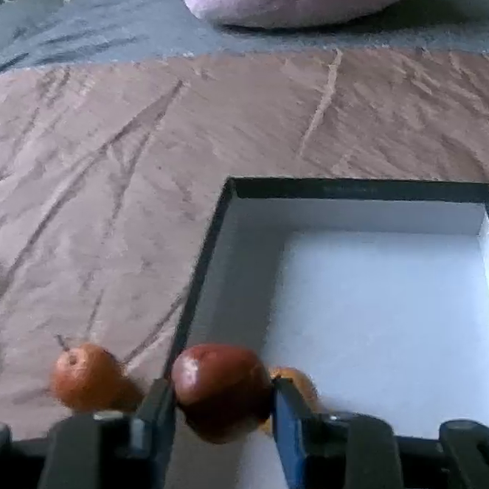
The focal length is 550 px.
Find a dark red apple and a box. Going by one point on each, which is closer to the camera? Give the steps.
Dark red apple: at (220, 383), depth ≈ 13.4 cm
Box: at (385, 289), depth ≈ 32.8 cm
Comparison: 13.4 < 32.8
Answer: dark red apple
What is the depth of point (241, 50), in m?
0.62
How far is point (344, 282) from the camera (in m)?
0.34
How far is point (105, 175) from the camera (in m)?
0.46
